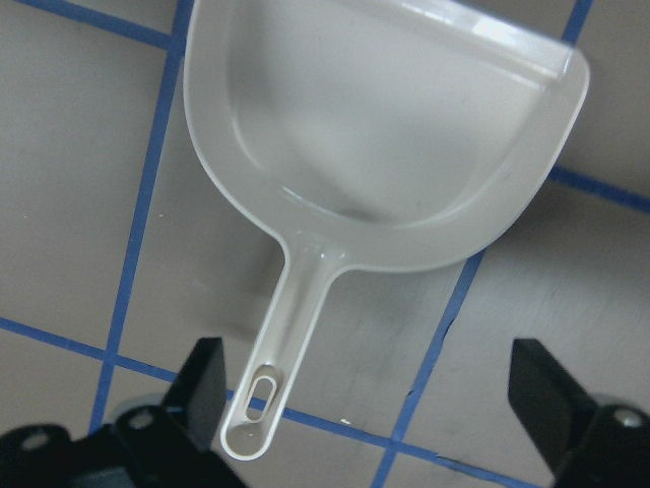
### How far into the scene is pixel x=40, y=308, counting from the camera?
0.351 meters

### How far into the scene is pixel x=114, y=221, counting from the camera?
0.336 meters

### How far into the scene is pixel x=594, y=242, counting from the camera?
0.326 meters

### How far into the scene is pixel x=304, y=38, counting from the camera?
0.292 meters

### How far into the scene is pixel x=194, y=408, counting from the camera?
0.109 meters

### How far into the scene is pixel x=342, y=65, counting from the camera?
0.299 meters

